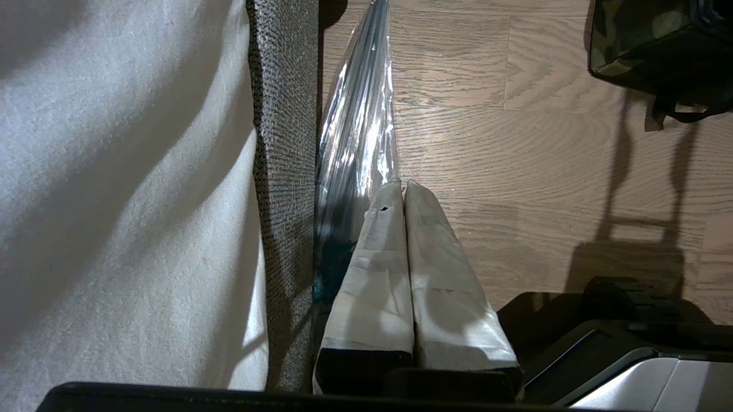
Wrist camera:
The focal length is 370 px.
- depth of the spot at [402, 113] (mm): 539
- distance from the spot at [260, 218] to the spot at [117, 162] (mm): 132
- camera-to-spot at [631, 212] distance (mm): 543
- the spot at [470, 96] to the spot at [249, 20] dist (mm): 387
- measured depth of the spot at [260, 218] (mm): 237
- distance from camera to the spot at [117, 162] (mm): 107
- the spot at [402, 113] → the spot at [122, 339] length (mm): 482
- larger camera distance the spot at [249, 20] or the spot at [122, 339]: spot at [249, 20]
